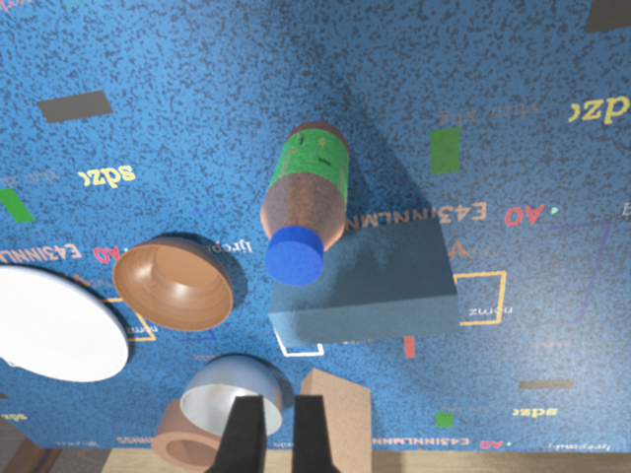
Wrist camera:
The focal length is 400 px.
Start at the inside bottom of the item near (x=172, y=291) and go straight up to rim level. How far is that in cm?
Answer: 3.6
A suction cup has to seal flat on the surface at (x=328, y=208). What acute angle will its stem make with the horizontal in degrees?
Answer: 25
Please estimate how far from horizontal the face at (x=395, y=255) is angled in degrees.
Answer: 90
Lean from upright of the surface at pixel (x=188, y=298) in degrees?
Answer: 41
